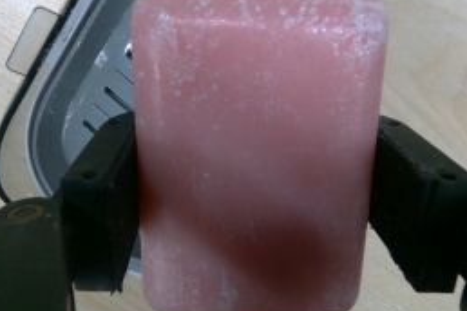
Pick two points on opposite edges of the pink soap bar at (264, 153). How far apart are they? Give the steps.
Actual size ≈ 4.9 cm
Opposite edges: (138, 153), (373, 153)
Size in pixels = 373 - 138 = 235 px
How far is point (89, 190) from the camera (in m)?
0.069
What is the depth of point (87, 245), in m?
0.072
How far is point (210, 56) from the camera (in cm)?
7.5
